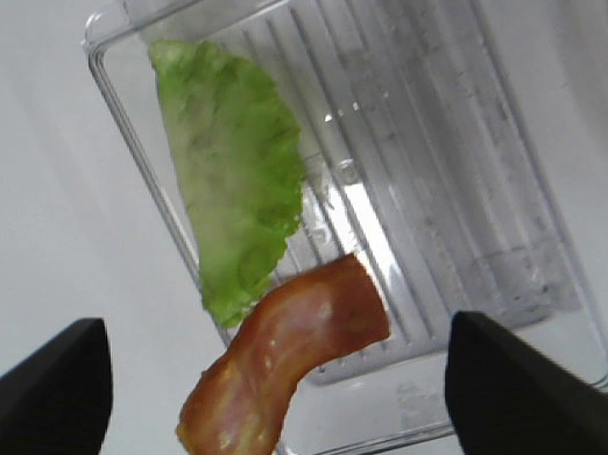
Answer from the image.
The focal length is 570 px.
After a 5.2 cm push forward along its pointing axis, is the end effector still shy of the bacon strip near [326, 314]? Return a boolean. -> true
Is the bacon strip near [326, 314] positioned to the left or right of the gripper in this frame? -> right
